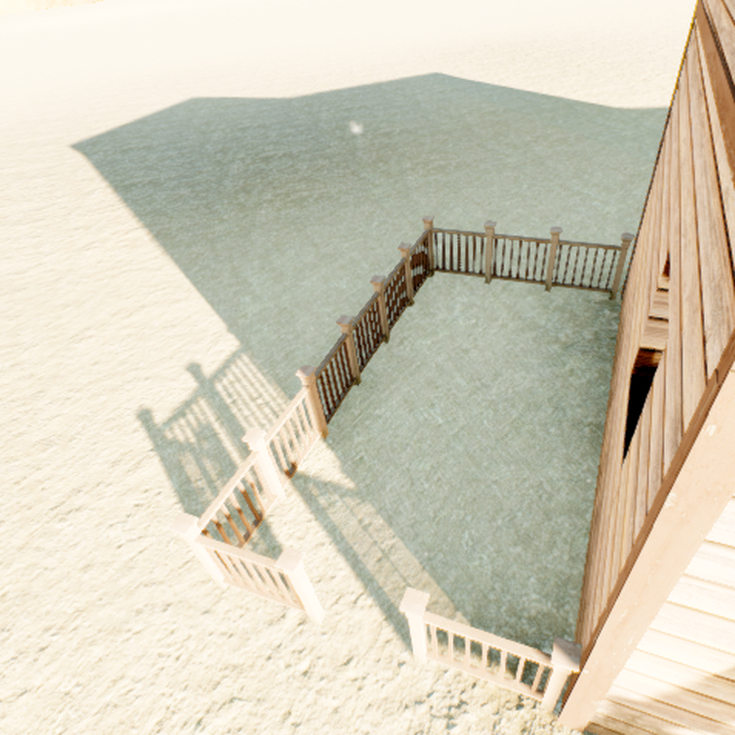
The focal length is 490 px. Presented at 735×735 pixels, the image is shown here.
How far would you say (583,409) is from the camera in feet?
19.1

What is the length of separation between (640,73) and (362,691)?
22.7m

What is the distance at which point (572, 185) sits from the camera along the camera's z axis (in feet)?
36.6

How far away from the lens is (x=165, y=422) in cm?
661

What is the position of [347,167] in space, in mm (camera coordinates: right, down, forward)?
(-450, -5253, 13704)

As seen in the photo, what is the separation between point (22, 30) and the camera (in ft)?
177

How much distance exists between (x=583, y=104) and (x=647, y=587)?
1808 cm

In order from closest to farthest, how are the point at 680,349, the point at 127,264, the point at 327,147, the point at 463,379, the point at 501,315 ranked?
1. the point at 680,349
2. the point at 463,379
3. the point at 501,315
4. the point at 127,264
5. the point at 327,147

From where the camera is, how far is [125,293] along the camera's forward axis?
9.52 m

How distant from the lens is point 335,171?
532 inches

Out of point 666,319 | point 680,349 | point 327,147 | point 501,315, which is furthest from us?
point 327,147

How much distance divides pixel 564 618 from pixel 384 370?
3.89 m

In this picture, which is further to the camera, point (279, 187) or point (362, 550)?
point (279, 187)

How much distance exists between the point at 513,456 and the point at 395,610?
2.17 meters

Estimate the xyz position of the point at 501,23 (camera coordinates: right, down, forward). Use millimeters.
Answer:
(8443, -21011, 31648)

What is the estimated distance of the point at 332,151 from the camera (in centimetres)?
1488

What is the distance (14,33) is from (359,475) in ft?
217

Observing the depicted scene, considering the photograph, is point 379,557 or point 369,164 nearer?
point 379,557

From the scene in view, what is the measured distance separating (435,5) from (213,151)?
37.0 m

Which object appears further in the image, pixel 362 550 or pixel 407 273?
pixel 407 273

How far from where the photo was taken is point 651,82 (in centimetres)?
1752

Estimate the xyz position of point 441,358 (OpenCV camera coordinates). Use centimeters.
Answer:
(107, -11, 693)

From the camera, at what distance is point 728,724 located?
96.6 inches
